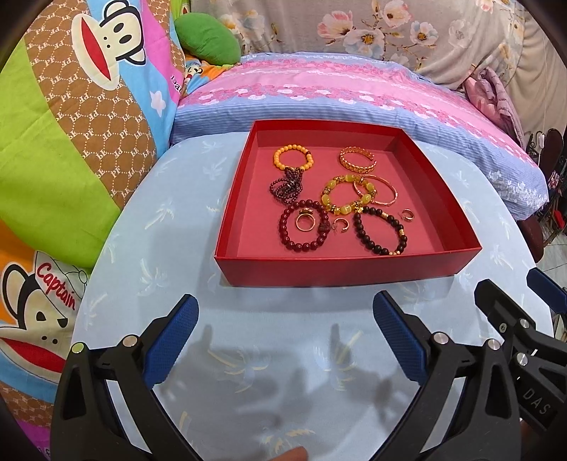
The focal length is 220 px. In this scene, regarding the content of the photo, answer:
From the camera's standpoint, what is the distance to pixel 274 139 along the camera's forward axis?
0.317 metres

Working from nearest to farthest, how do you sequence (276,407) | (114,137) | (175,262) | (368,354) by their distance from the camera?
(276,407), (368,354), (175,262), (114,137)

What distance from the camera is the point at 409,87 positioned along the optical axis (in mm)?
595

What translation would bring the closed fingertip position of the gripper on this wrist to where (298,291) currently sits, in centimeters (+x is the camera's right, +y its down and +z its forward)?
(1.3, 1.8, 5.4)

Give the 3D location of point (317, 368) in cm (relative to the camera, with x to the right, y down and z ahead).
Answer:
(2.6, 10.7, 14.3)

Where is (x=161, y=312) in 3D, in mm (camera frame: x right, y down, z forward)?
(-114, 77, 170)

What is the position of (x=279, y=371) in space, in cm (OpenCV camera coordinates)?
(-0.4, 10.8, 14.2)

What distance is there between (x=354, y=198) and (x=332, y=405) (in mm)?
221

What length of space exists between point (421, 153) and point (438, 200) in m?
0.074

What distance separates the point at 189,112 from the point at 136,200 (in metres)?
0.242

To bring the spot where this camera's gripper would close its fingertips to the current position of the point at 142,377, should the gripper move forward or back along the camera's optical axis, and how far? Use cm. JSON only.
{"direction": "back", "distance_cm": 8.6}

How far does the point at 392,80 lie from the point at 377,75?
0.074m

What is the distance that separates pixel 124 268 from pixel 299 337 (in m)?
0.203

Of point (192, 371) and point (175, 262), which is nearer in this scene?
point (192, 371)

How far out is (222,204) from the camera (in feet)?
0.831

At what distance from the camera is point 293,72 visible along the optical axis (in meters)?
0.570

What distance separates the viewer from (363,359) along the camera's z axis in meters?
0.144

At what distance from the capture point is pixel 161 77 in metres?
0.323

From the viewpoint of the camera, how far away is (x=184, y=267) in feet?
0.660

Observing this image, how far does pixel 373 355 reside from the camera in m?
0.145

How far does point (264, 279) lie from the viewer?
0.173 meters

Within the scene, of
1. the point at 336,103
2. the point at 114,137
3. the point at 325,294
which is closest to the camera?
the point at 325,294

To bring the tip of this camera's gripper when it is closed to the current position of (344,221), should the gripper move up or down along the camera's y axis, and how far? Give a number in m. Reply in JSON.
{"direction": "up", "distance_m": 0.045}

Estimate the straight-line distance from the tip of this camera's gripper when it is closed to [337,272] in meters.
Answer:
0.052

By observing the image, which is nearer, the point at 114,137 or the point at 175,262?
the point at 175,262

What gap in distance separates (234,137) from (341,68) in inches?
25.68
